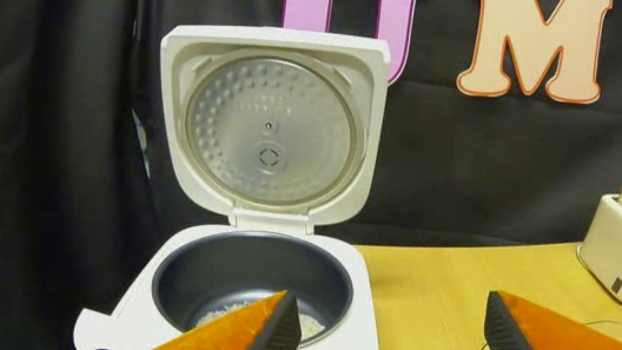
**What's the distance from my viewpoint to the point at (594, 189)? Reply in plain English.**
In camera coordinates, the point at (594, 189) has a depth of 72.5 cm.

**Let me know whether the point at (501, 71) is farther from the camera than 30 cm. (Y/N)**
Y

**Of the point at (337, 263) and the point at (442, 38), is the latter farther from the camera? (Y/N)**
Y

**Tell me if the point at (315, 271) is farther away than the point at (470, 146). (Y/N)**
N

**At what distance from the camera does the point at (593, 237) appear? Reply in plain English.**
The depth at the point at (593, 237) is 60.1 cm.

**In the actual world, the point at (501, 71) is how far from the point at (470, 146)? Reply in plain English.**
Measured in 3D, the distance from the point at (501, 71) to the point at (470, 146) is 20.0 cm.

